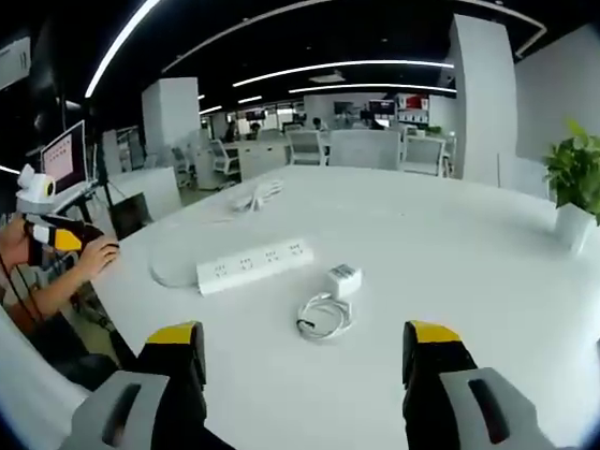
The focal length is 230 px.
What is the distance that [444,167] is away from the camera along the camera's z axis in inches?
81.09

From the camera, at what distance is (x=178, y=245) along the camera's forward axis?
1.619 feet

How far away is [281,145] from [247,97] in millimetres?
3183

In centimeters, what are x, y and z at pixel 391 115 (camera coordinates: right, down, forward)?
(211.3, -257.0, 455.2)

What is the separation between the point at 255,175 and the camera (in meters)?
3.192

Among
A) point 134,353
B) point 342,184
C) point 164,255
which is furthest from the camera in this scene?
point 342,184

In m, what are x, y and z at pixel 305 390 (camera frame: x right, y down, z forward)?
(0.005, 0.168, 0.186)

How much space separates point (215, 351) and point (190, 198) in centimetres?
365.4

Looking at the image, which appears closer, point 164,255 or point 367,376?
point 367,376

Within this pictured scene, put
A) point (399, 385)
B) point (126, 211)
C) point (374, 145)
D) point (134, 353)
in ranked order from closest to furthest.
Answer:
point (399, 385)
point (134, 353)
point (374, 145)
point (126, 211)

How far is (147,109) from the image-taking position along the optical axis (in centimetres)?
369.5

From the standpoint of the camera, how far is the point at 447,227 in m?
0.477

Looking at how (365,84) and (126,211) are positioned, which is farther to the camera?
(365,84)

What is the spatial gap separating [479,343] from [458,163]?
9.241 ft

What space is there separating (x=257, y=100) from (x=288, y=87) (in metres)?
0.826

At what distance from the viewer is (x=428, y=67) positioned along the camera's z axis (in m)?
3.626

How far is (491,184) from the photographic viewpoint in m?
1.897

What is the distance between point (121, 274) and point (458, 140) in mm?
3195

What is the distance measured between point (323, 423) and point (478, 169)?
9.211 feet

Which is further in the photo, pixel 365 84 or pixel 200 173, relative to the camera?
pixel 365 84

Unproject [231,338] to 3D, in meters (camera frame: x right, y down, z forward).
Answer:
(-0.088, 0.144, 0.253)

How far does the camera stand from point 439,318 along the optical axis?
0.806 feet

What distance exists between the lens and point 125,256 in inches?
18.09
